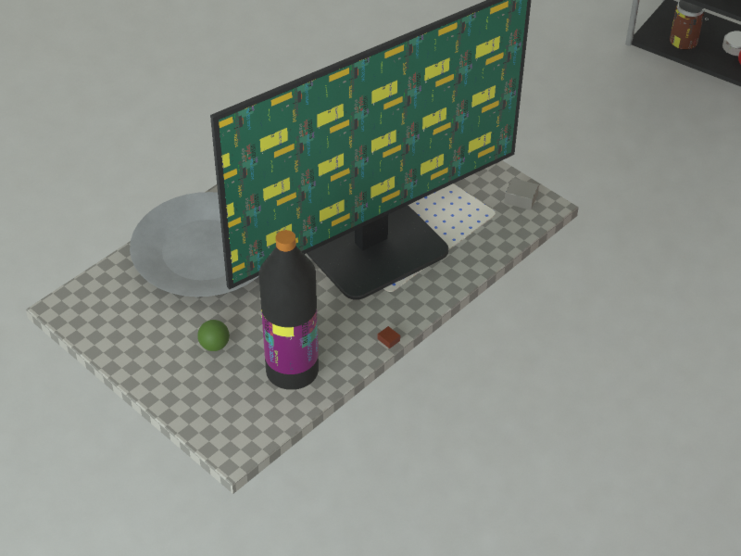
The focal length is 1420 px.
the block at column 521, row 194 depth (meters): 2.61
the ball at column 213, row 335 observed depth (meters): 2.35
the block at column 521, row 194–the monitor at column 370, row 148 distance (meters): 0.39
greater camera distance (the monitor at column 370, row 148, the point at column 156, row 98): point at column 156, row 98
